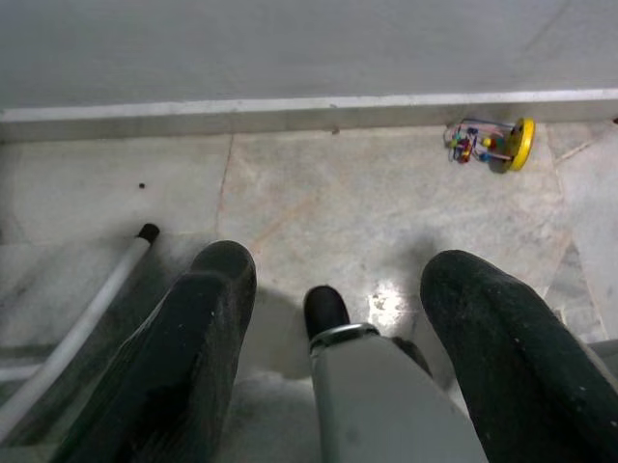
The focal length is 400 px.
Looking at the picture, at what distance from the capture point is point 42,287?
26.46 inches

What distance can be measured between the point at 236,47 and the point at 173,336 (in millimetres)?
486

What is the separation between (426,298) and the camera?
103 millimetres

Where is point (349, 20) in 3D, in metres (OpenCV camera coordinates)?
(0.040, -0.233, 0.440)

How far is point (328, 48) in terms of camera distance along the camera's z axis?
19.31 inches

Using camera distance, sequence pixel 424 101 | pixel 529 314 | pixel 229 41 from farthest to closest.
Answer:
pixel 424 101, pixel 229 41, pixel 529 314

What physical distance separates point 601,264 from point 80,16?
2.793ft

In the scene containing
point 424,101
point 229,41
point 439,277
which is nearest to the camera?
point 439,277

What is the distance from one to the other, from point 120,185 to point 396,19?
0.523 metres

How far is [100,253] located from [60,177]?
15.7 centimetres

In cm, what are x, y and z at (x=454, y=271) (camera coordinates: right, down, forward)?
(3.2, 1.0, 9.0)

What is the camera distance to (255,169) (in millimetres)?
699

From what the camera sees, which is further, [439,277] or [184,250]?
[184,250]

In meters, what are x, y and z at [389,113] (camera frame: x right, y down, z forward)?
(0.127, -0.194, 0.659)

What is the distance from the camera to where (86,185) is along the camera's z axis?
69.2 centimetres

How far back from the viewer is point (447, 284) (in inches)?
3.57

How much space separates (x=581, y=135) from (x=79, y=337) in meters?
0.901

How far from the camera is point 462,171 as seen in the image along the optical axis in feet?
2.319

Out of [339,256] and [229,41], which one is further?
[339,256]

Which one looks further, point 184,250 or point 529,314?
point 184,250

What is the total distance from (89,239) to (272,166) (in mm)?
342

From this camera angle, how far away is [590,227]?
0.703 metres

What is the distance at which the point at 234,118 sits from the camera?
64.7cm
